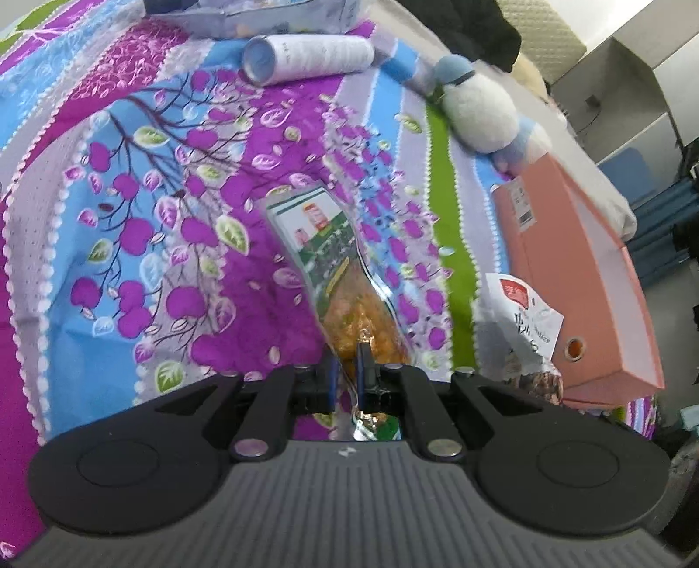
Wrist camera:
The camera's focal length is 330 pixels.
**Question:** Find a pink box. Give the pixel, then the depth in meters.
**Answer:** (580, 280), 0.277m

